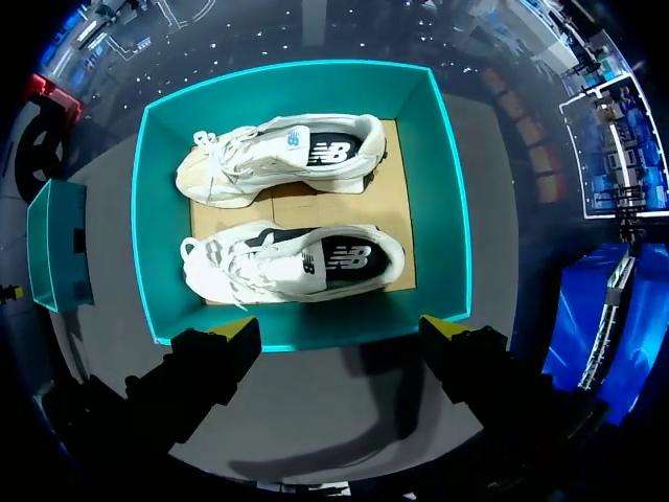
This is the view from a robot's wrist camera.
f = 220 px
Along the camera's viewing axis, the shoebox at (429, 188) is 0.268 m out.
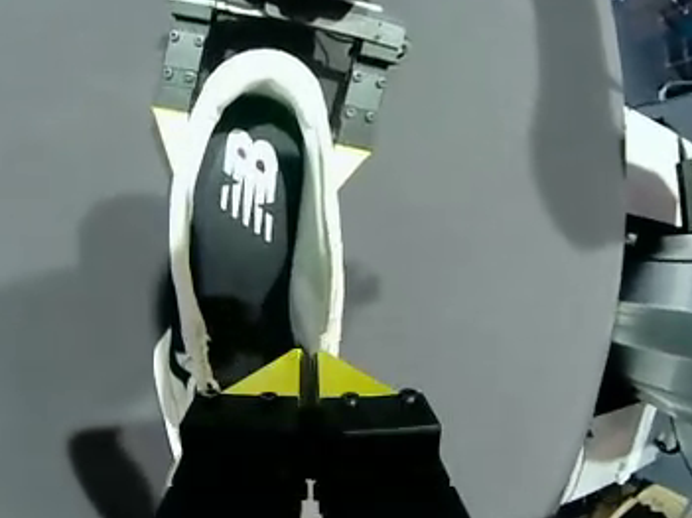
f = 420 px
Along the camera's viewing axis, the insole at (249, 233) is 0.223 m out.
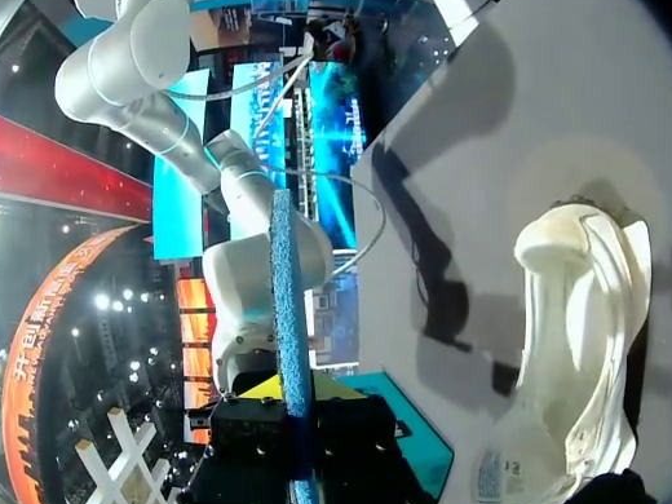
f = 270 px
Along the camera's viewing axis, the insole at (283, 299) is 0.085 m out.
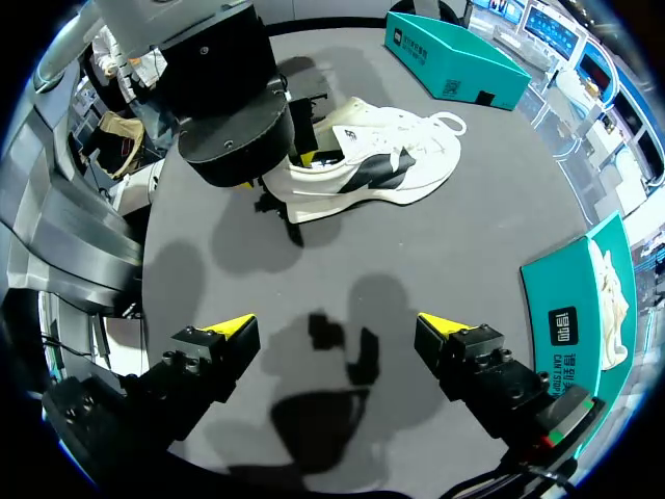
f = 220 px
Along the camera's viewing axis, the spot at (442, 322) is 0.097 m out.
